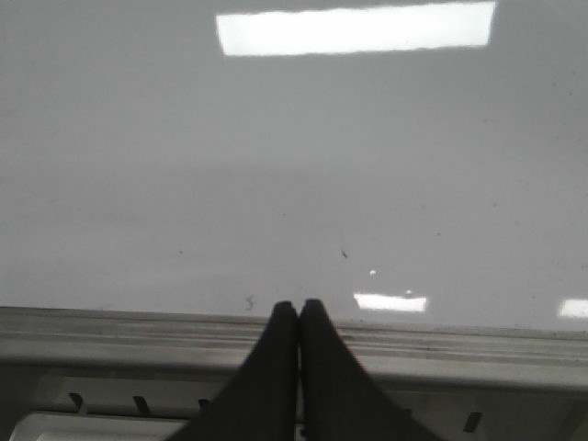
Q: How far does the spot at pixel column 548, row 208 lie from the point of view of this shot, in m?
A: 0.175 metres
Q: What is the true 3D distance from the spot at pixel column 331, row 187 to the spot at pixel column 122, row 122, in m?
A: 0.090 metres
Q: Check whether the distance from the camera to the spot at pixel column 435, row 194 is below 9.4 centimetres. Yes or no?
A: no
